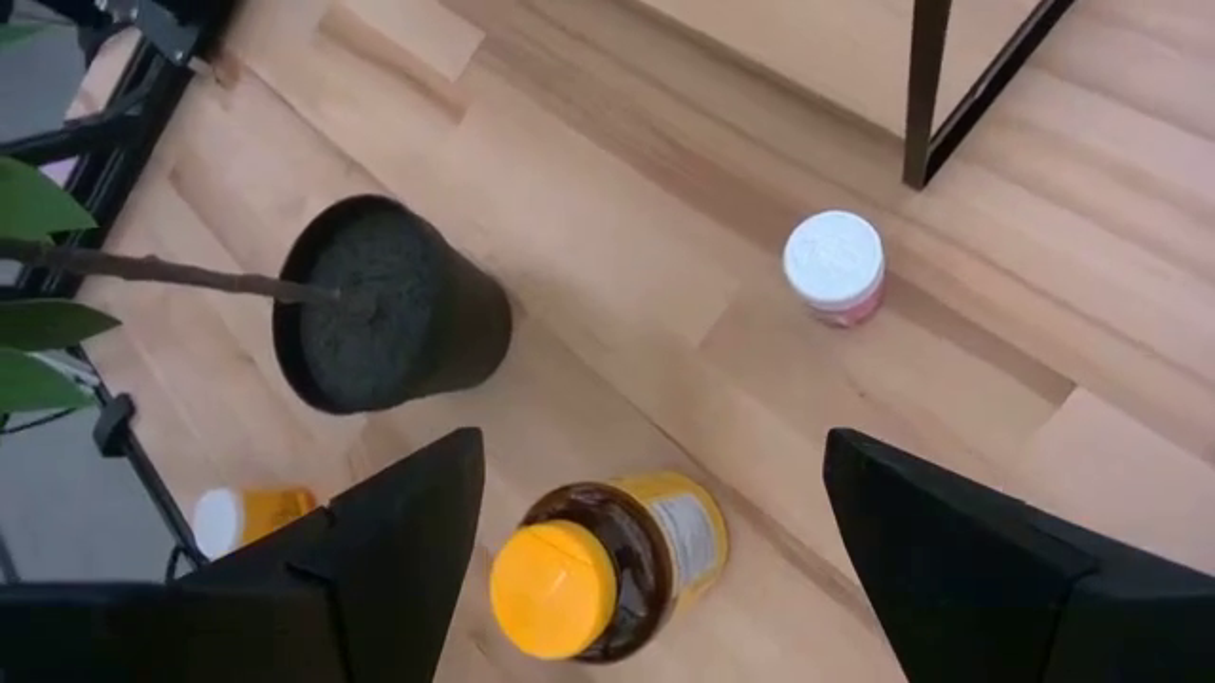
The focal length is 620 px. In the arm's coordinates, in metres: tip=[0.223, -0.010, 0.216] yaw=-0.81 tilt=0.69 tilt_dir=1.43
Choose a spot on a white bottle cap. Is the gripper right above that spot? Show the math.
White bottle cap: pixel (832, 249)
Where the gripper would land: (833, 445)
Error right in the picture ≈ 0.014 m
Error up in the picture ≈ 0.080 m
Picture right, in the arm's axes = (cos(yaw), sin(yaw)) = (cos(-0.81), sin(-0.81)) = (0.689, -0.724)
Picture up, in the arm's axes = (-sin(yaw), cos(yaw)) = (0.724, 0.689)
Move = error right · picture right + error up · picture up = 0.014 · (0.689, -0.724) + 0.080 · (0.724, 0.689) = (0.068, 0.045) m
Goal = tip + move = (0.223, -0.010) + (0.068, 0.045) = (0.291, 0.035) m
Distance to move = √(0.068² + 0.045²) = 0.082 m
Lined up (within 0.02 m)? 0.082 ≥ 0.02, so no
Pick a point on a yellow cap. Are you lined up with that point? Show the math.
Yellow cap: pixel (555, 575)
Where the gripper would land: (833, 445)
Error right in the picture ≈ -0.079 m
Error up in the picture ≈ -0.045 m
Picture right, in the arm's axes = (cos(yaw), sin(yaw)) = (cos(-0.81), sin(-0.81)) = (0.689, -0.724)
Picture up, in the arm's axes = (-sin(yaw), cos(yaw)) = (0.724, 0.689)
Move = error right · picture right + error up · picture up = -0.079 · (0.689, -0.724) + (-0.045) · (0.724, 0.689) = (-0.087, 0.026) m
Goal = tip + move = (0.223, -0.010) + (-0.087, 0.026) = (0.136, 0.016) m
Distance to move = √((-0.087)² + 0.026²) = 0.091 m
Lined up (within 0.02 m)? 0.091 ≥ 0.02, so no
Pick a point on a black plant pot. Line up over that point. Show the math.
Black plant pot: pixel (390, 348)
Where the gripper would land: (833, 445)
Error right in the picture ≈ -0.213 m
Error up in the picture ≈ 0.052 m
Picture right, in the arm's axes = (cos(yaw), sin(yaw)) = (cos(-0.81), sin(-0.81)) = (0.689, -0.724)
Picture up, in the arm's axes = (-sin(yaw), cos(yaw)) = (0.724, 0.689)
Move = error right · picture right + error up · picture up = -0.213 · (0.689, -0.724) + 0.052 · (0.724, 0.689) = (-0.109, 0.190) m
Goal = tip + move = (0.223, -0.010) + (-0.109, 0.190) = (0.114, 0.180) m
Distance to move = √((-0.109)² + 0.190²) = 0.219 m
Already lined up (within 0.02 m)? 0.219 ≥ 0.02, so no
